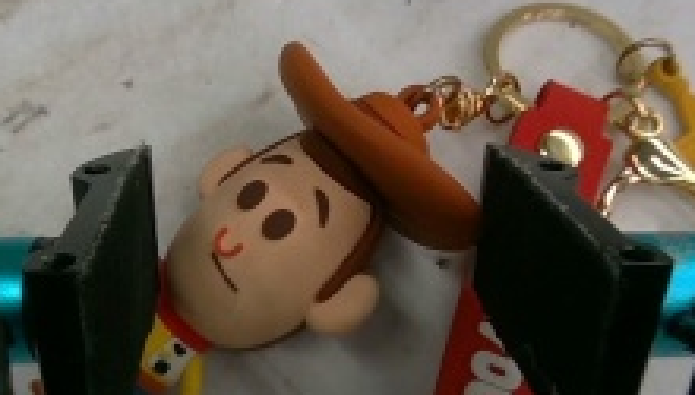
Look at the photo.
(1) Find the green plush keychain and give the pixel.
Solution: I can't find the green plush keychain in this picture.
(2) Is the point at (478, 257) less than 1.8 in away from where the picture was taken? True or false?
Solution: False
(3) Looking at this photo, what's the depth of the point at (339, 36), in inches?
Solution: 5 in
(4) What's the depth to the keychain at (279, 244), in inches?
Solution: 4 in
